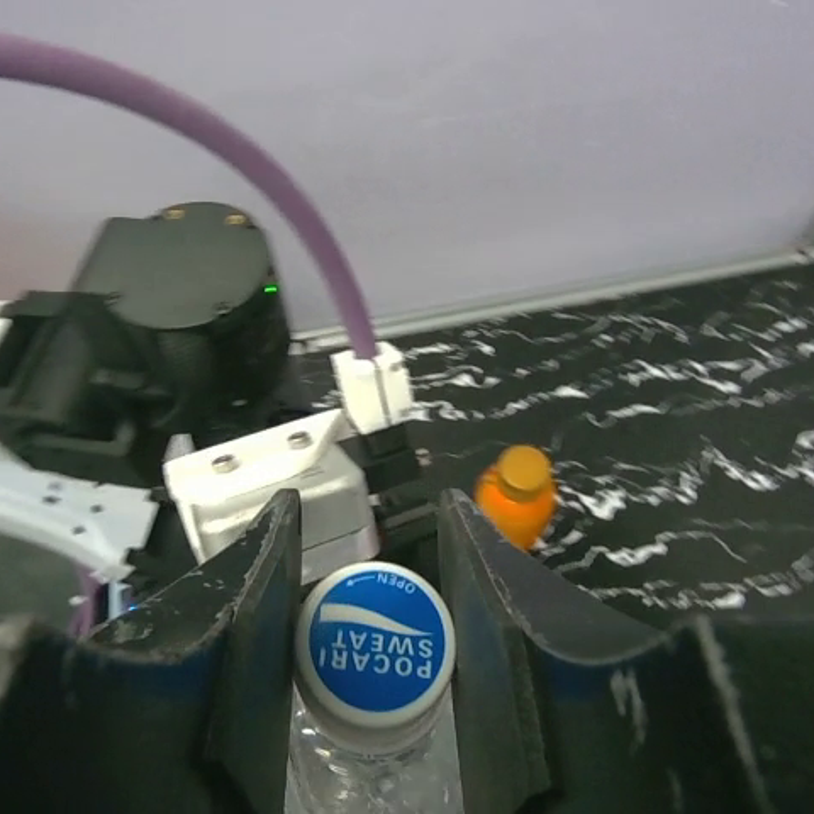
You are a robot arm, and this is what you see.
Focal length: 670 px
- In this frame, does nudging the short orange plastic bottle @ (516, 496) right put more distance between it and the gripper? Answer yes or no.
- Yes
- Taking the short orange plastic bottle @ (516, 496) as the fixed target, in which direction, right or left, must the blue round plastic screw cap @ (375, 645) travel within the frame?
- Right
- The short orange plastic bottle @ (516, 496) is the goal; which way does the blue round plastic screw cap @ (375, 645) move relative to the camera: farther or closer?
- Farther
